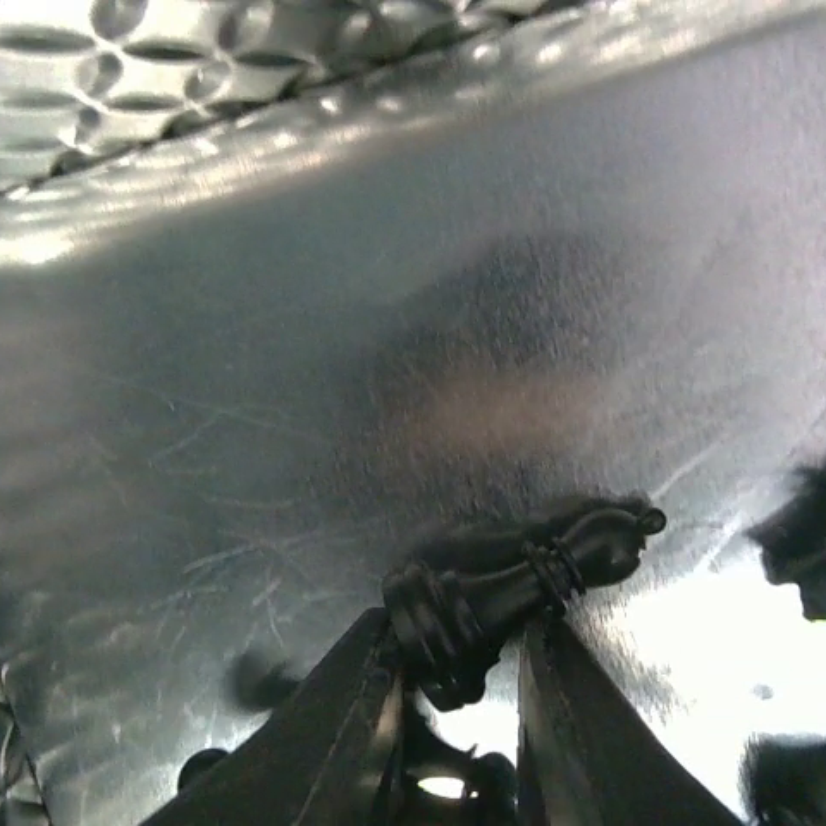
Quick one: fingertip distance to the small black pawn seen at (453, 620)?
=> 0.4 in.
